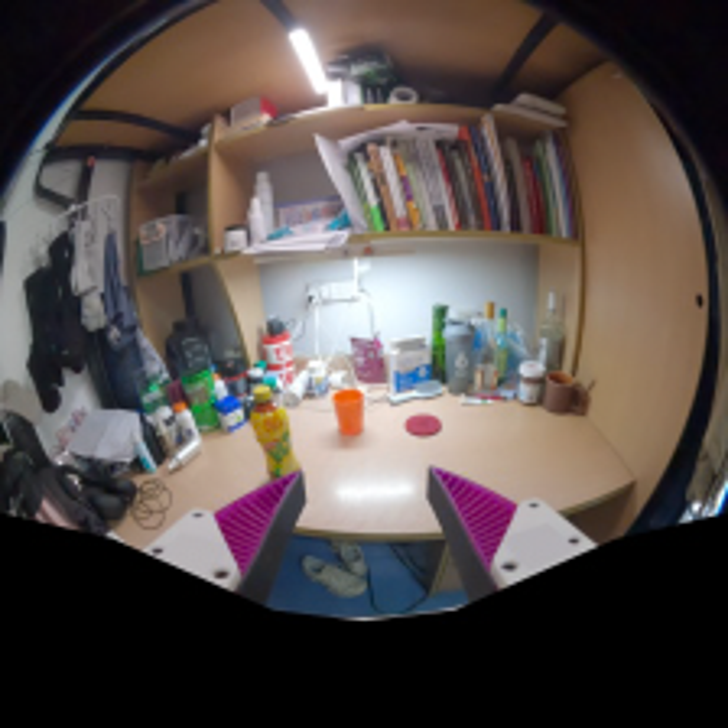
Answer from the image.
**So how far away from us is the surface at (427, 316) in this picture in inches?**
40.6 inches.

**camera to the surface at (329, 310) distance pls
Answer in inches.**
41.8 inches.

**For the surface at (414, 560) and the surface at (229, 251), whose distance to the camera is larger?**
The surface at (414, 560).

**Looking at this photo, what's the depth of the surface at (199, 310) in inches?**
42.8 inches.

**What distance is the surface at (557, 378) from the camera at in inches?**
27.2 inches.

